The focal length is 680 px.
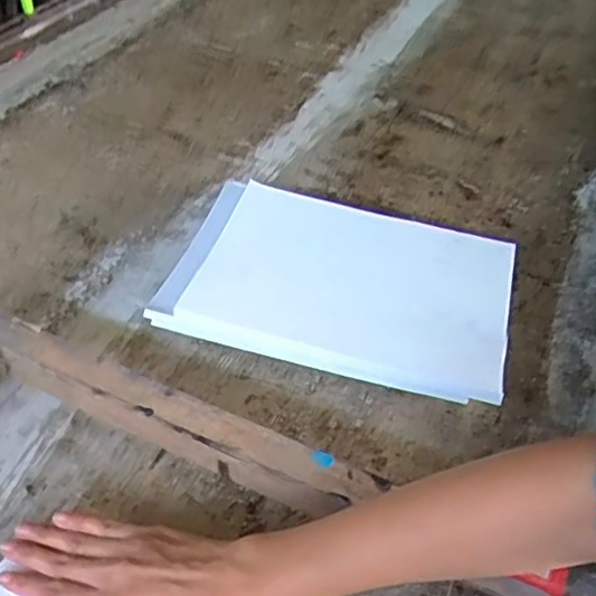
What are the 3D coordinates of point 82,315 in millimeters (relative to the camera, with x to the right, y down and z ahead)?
(-191, 16, 600)

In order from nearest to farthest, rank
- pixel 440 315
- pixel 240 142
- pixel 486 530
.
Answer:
pixel 486 530 → pixel 440 315 → pixel 240 142

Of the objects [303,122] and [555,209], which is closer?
[555,209]

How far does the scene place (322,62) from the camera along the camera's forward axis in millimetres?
982

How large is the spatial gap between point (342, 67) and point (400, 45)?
0.461 ft

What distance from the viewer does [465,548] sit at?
14.05 inches

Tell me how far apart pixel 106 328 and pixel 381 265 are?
9.91 inches

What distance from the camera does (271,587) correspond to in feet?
1.245

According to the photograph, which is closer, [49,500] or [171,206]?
[49,500]

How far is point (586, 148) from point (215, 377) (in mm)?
592

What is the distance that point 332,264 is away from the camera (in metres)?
0.613

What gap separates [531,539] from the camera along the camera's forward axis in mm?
347

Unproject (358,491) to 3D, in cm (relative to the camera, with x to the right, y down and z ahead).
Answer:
(4.0, 12.7, 44.1)

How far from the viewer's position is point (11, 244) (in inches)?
26.09

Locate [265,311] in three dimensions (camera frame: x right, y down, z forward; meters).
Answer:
(-0.027, 0.011, 0.559)

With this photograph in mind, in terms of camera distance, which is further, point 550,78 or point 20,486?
point 550,78

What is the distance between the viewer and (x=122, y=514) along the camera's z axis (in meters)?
0.469

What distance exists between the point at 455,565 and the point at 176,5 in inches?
38.62

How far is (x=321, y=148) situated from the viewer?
2.655 ft

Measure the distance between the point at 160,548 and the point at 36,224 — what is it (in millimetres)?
403

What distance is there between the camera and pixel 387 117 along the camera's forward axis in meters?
0.871

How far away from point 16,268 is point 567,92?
82.6 cm

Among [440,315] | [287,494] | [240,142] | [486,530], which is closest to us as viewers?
[486,530]
